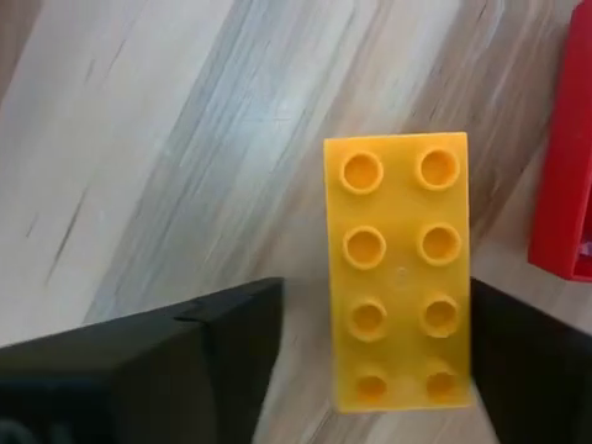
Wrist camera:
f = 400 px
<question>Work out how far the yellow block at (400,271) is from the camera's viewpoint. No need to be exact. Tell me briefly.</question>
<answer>Somewhere near 9 cm.</answer>
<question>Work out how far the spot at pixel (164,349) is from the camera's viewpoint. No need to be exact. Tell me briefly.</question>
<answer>Somewhere near 6 cm.</answer>
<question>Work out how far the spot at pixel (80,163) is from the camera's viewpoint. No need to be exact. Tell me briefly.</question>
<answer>Somewhere near 11 cm.</answer>
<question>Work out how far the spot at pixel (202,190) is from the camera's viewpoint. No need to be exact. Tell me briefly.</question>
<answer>Somewhere near 11 cm.</answer>
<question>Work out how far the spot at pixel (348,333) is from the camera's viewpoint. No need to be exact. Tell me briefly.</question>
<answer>Somewhere near 9 cm.</answer>
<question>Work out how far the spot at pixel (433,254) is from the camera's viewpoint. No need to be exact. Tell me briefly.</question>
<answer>Somewhere near 8 cm.</answer>
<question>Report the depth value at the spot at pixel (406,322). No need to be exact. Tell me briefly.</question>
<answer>9 cm, roughly.</answer>
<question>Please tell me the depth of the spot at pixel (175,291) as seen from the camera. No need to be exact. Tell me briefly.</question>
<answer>Roughly 11 cm.</answer>
